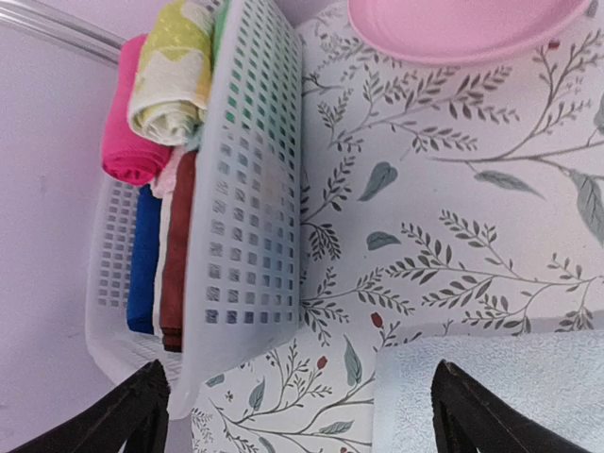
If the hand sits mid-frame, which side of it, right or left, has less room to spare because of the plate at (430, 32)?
right
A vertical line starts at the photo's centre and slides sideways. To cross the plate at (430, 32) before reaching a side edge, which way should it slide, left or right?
right
